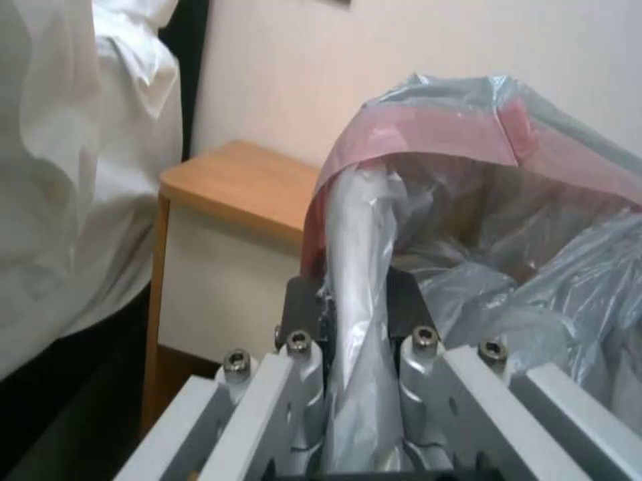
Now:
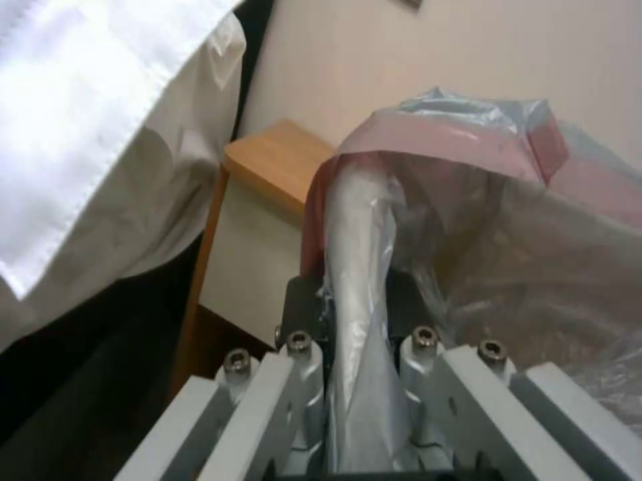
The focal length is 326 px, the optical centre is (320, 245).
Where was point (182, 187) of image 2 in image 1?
[127, 227]
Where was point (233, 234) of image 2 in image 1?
[184, 263]
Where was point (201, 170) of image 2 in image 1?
[146, 205]
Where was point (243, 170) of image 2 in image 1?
[183, 194]
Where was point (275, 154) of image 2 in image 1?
[221, 172]
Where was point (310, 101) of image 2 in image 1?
[259, 115]
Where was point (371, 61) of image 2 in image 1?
[313, 62]
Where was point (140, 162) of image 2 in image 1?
[39, 200]
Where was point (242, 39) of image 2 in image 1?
[172, 64]
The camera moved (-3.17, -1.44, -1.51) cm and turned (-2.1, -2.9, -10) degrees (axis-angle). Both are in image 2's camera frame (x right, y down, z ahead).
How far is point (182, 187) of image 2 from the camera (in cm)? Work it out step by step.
Match in image 1: (127, 227)
Lens distortion: small, but non-square pixels can throw off triangulation
Depth ≈ 43.4 cm
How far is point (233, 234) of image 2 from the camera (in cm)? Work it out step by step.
Match in image 1: (184, 263)
Lens distortion: small
Without the rotation = (184, 263) rotated by (2.1, 2.9, 10) degrees = (203, 229)
Parallax in x = 203 − 233 = -30 px
Pixels from centre = 203 − 320 = -117 px
Depth = (focal length × move right − pixels from centre × move ahead) ÷ parallax = (326 × (-3.17) − (-117) × (-1.51)) ÷ (-30) = (-1033.42 − 176.67) ÷ (-30) = -1210.09 ÷ (-30) = 40.3 cm
